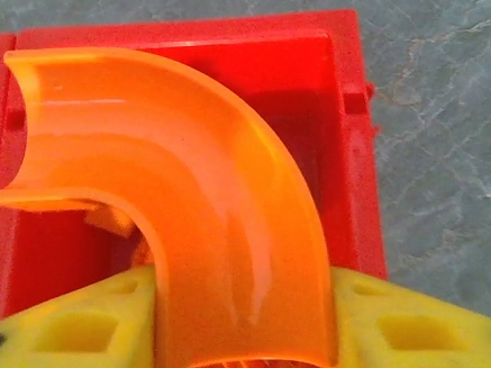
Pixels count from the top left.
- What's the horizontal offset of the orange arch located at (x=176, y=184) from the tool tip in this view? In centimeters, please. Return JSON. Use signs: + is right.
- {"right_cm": -1.5}
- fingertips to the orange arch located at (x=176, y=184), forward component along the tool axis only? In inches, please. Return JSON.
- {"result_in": 0.3}
